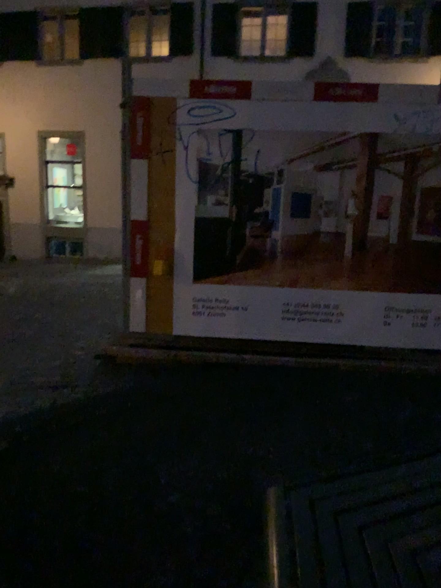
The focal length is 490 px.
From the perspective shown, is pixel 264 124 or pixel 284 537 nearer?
pixel 284 537

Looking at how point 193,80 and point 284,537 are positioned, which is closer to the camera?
point 284,537

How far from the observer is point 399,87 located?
152 inches

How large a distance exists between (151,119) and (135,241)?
40.2 inches

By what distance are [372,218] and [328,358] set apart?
4.06 feet

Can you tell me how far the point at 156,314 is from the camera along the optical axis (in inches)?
168

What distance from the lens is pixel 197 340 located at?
14.0ft

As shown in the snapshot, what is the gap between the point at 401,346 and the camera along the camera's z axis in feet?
13.8

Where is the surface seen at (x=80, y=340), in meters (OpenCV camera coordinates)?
(-1.43, 0.54, 4.99)

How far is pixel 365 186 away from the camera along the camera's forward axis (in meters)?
3.99

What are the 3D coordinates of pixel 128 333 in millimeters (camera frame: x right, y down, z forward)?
(-812, 407, 4344)

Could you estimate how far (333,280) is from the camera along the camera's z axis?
13.5 ft

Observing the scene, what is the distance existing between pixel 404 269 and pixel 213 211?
166 centimetres

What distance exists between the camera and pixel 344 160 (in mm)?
3977

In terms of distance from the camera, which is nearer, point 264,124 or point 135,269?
point 264,124

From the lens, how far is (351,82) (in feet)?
12.8

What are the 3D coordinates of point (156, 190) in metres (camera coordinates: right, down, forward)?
(-0.54, -0.82, 4.11)

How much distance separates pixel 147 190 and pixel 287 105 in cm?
134

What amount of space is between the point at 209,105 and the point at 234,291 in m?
1.55

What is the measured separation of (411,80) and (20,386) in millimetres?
3930

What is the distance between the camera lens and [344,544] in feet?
4.52
